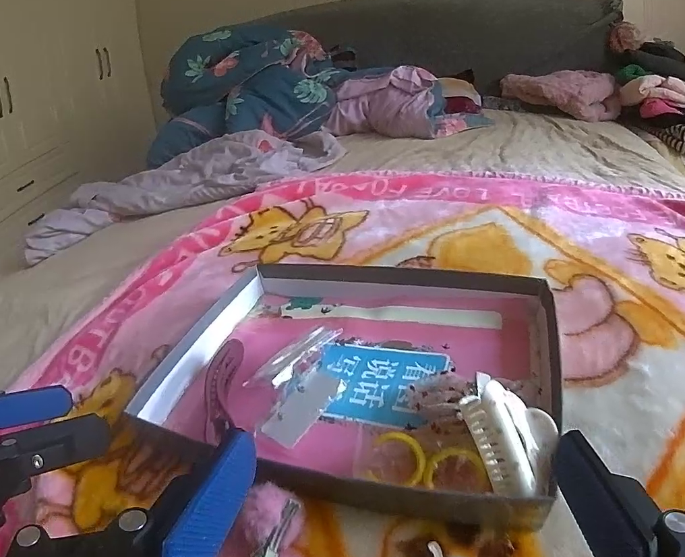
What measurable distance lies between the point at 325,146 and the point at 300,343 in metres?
0.85

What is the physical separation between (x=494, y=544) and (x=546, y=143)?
3.560 feet

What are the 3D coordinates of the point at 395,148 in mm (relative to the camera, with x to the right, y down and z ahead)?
(136, -357, 1091)

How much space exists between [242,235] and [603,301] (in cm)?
52.2

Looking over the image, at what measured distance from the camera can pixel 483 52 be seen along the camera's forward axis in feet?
5.46

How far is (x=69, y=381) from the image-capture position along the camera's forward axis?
0.40 metres

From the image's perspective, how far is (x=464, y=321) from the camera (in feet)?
1.20

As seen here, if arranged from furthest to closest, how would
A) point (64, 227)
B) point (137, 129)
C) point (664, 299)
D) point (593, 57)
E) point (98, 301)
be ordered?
point (137, 129) > point (593, 57) > point (64, 227) > point (98, 301) > point (664, 299)

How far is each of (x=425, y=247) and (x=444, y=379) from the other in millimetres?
256

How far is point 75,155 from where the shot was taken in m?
2.10

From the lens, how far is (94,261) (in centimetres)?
76.8

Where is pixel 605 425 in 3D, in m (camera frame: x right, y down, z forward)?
(0.183, 0.101, 0.234)

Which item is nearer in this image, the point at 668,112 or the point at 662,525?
the point at 662,525

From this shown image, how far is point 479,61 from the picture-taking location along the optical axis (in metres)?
1.69

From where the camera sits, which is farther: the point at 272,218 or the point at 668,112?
the point at 668,112

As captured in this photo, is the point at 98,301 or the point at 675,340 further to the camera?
the point at 98,301

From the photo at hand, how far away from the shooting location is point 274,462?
220 millimetres

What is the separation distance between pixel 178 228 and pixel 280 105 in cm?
63.7

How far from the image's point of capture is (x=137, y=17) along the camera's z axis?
2263mm

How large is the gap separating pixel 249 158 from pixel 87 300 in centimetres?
54.4

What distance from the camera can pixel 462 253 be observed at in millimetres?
478

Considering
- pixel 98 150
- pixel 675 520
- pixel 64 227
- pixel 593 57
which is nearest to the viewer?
pixel 675 520

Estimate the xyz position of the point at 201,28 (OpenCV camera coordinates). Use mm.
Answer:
(-967, -1633, 2239)
